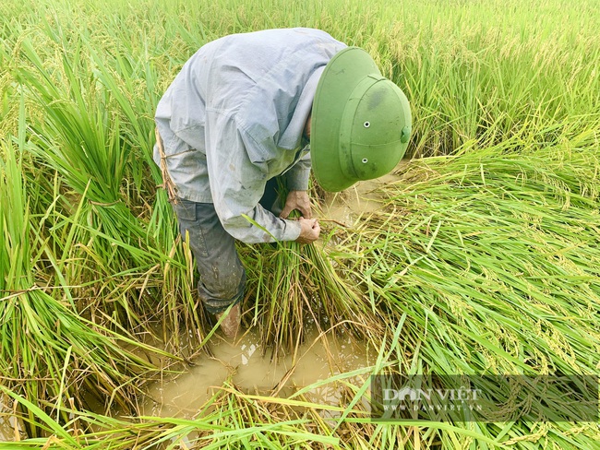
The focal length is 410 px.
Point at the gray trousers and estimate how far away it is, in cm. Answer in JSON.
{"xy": [216, 251], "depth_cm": 123.4}
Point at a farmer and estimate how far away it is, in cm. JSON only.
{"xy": [268, 142], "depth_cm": 94.2}
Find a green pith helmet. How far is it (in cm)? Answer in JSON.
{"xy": [356, 123], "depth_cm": 87.6}
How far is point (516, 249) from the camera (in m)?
1.401
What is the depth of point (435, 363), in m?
1.191
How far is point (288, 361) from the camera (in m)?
1.366
